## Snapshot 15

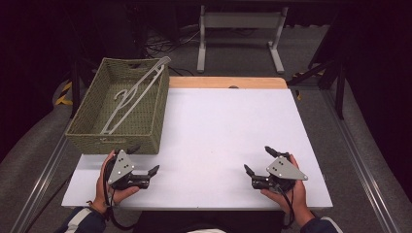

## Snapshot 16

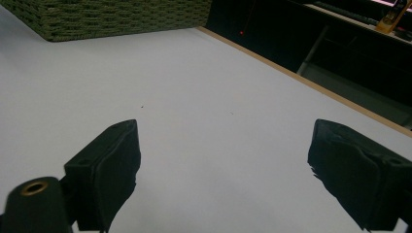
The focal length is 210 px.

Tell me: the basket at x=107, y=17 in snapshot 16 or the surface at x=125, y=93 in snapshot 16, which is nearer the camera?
Should be the surface at x=125, y=93 in snapshot 16.

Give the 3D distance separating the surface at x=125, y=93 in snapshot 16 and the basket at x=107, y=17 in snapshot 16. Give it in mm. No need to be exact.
Roughly 174 mm.

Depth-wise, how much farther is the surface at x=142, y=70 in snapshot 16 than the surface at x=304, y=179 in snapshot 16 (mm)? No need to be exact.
It's 83 mm deeper.

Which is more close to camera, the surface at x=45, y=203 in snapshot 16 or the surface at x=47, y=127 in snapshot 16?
The surface at x=45, y=203 in snapshot 16.

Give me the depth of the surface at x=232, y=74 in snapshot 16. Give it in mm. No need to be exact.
Close to 374 mm.

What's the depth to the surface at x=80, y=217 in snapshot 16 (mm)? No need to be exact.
I'd estimate 62 mm.

